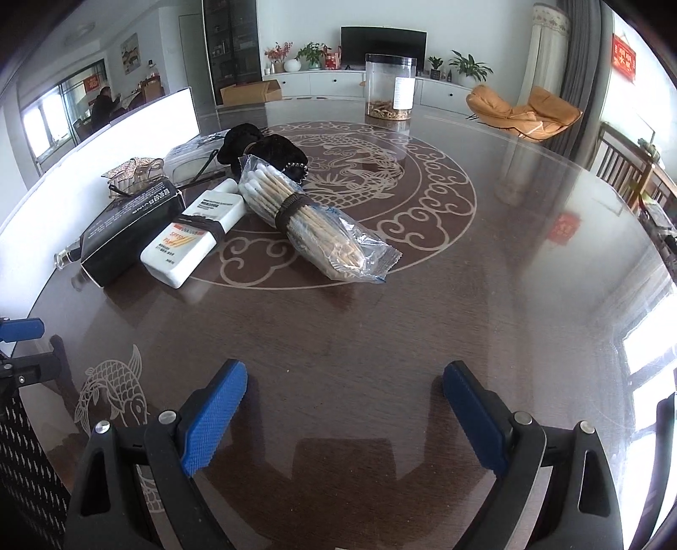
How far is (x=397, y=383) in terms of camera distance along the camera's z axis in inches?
5.12

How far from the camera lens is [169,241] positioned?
17.3 centimetres

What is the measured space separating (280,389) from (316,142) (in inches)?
12.53

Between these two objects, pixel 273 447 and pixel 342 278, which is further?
pixel 342 278

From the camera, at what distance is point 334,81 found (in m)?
2.241

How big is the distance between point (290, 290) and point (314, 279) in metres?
0.018

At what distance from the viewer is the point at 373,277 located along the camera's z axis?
0.515 ft

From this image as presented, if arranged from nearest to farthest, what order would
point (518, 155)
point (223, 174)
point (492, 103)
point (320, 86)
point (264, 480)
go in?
point (264, 480) < point (223, 174) < point (518, 155) < point (492, 103) < point (320, 86)

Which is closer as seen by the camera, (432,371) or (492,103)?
(432,371)

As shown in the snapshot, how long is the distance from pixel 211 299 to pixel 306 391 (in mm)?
91

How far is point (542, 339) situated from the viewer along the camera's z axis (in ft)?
0.463

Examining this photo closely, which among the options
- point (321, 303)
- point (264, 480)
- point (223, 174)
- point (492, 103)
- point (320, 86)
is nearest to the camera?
point (264, 480)

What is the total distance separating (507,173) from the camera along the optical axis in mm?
291

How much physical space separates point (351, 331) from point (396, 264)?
0.203 feet

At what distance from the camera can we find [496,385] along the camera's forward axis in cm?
12.6

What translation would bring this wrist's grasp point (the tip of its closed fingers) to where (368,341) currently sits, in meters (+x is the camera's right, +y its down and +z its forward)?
(0.014, -0.009, 0.016)

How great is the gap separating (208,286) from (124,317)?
81 millimetres

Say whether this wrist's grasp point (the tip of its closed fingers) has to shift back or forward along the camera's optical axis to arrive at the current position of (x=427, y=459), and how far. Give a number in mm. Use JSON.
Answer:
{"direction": "back", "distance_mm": 25}

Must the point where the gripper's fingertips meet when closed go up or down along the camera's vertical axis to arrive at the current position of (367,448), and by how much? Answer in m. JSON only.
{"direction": "down", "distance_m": 0.039}

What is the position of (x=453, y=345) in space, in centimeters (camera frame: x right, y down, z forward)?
(6.5, 3.2, 14.2)

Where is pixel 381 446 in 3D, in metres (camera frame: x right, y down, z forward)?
(0.019, 0.075, 0.110)

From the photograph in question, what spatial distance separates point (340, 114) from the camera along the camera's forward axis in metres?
0.417

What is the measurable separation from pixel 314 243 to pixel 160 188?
18.0 centimetres

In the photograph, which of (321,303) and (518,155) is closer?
(321,303)

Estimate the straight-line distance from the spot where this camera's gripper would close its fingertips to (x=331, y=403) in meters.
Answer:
0.022

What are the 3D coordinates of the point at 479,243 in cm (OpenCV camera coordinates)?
(11.4, -4.0, 19.6)

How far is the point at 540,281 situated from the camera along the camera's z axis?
17.2 cm
